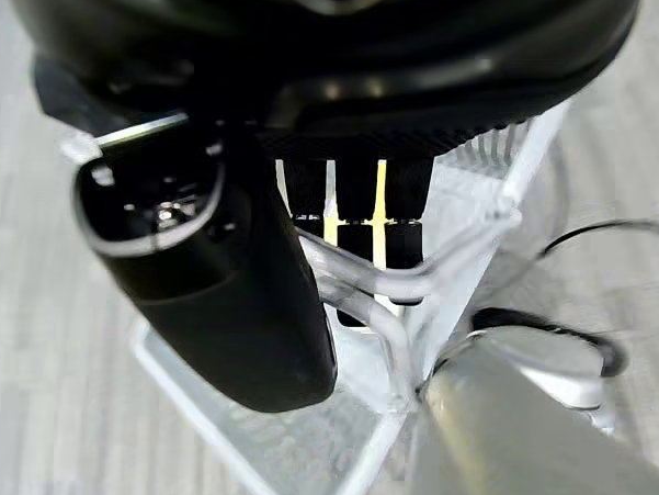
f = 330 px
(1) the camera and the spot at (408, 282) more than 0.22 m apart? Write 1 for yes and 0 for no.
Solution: 0
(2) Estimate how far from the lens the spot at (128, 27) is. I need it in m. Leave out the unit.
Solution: 0.045
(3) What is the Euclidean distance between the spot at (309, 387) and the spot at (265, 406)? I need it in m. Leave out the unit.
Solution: 0.016
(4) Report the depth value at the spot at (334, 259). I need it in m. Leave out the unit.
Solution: 0.108
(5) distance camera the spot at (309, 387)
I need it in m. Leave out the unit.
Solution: 0.095
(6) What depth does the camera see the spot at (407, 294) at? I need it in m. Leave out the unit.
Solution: 0.103
